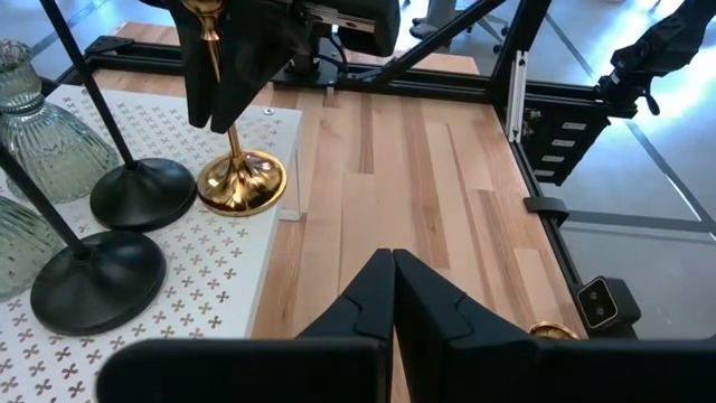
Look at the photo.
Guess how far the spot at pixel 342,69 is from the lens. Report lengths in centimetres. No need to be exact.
Depth: 73cm.
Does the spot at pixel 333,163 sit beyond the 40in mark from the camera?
No.
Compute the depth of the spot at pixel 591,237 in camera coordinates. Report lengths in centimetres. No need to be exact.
It's 185cm away.
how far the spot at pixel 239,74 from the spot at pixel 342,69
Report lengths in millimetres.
That's roughly 545mm.
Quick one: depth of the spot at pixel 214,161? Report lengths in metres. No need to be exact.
The spot at pixel 214,161 sits about 0.29m away.
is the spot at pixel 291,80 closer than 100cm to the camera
Yes.
